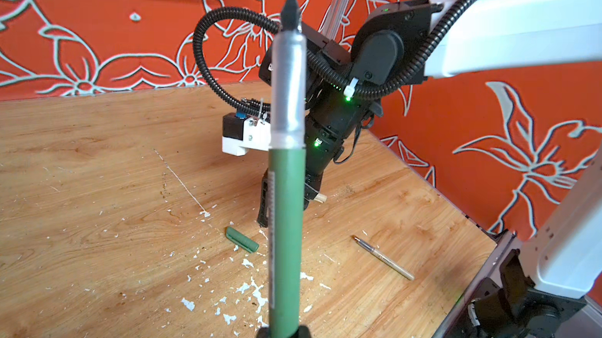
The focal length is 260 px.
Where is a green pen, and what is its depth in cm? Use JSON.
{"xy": [286, 173], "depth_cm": 8.0}
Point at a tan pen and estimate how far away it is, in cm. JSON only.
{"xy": [374, 251], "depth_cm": 47.7}
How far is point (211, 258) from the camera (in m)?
0.39
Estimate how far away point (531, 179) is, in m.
0.59
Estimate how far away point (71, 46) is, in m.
0.51
